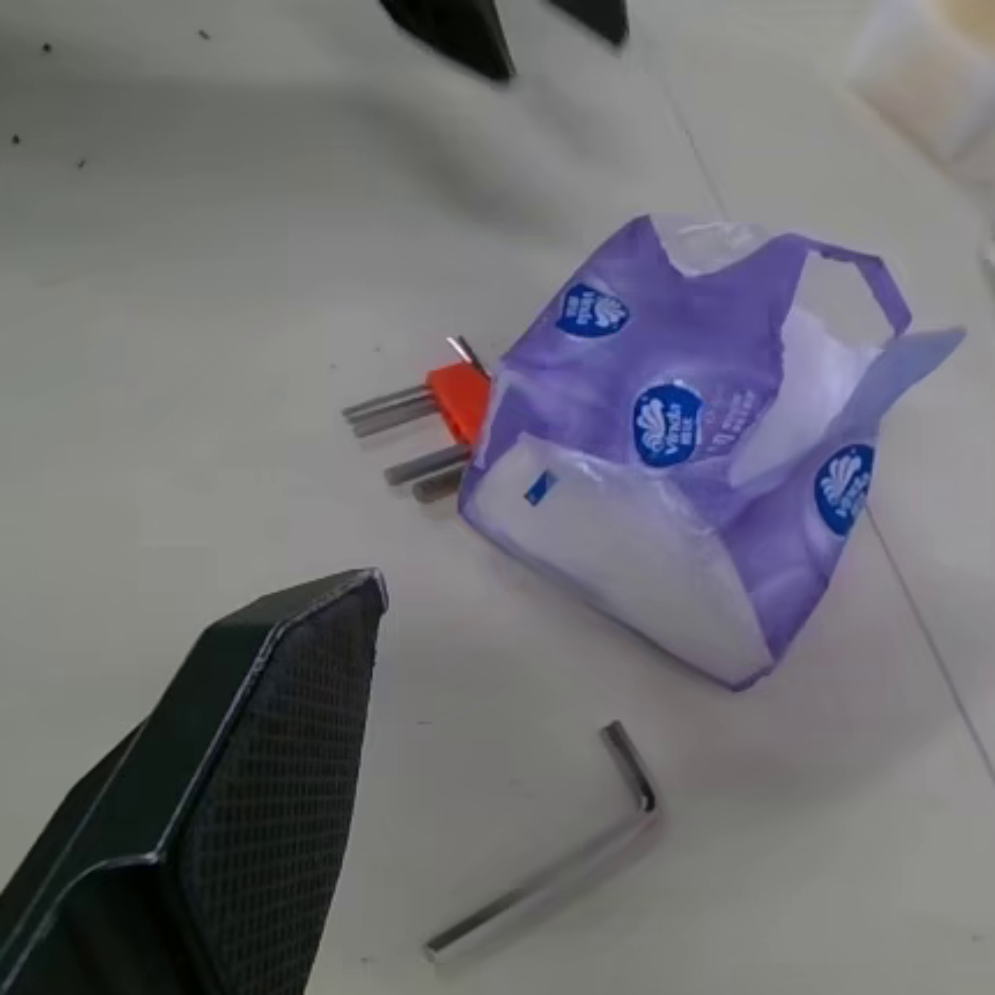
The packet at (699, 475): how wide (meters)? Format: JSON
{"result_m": 0.100}
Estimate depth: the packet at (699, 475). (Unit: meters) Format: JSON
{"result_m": 0.218}
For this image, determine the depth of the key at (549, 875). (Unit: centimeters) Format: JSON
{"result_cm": 20.4}
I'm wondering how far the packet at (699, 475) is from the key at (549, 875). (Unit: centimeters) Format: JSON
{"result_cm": 9.8}
